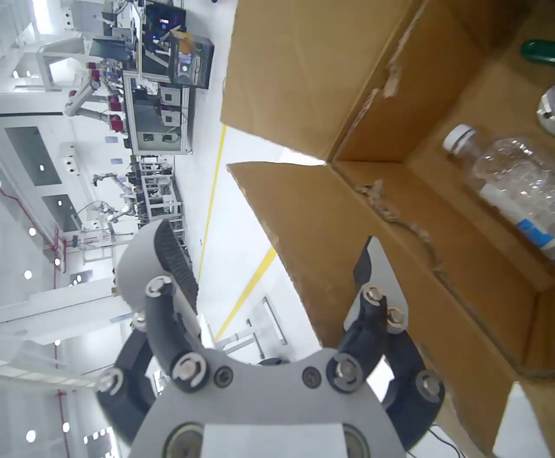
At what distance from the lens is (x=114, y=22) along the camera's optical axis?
369.9 cm

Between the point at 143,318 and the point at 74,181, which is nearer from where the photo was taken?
the point at 143,318

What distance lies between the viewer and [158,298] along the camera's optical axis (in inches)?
3.02

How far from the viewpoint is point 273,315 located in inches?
80.27

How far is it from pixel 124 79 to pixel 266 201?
3.407m

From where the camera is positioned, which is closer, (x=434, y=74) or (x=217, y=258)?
(x=434, y=74)

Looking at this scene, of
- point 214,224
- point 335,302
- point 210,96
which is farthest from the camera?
point 214,224

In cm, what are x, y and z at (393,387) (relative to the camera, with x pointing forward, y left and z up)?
(7.0, -4.4, -5.5)

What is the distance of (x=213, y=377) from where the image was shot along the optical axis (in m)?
0.058

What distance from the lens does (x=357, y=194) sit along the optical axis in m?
0.204

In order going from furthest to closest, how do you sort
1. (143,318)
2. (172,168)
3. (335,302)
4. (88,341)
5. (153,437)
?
(88,341)
(172,168)
(335,302)
(143,318)
(153,437)

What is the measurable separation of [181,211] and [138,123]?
7.463 feet

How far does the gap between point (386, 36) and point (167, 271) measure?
219 millimetres

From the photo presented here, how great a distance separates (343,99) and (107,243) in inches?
266.95

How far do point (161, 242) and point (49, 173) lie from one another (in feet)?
26.576

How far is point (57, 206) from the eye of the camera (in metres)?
5.780

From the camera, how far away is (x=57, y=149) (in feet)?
16.287

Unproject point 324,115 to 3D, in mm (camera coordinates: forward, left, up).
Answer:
(193, -52, 109)

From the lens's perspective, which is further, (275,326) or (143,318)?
(275,326)

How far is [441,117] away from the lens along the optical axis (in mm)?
230

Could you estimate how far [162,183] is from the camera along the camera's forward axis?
194.70 inches

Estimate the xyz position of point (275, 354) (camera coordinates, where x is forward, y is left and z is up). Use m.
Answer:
(2.153, -0.055, -1.298)

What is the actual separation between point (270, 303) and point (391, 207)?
1.991 meters
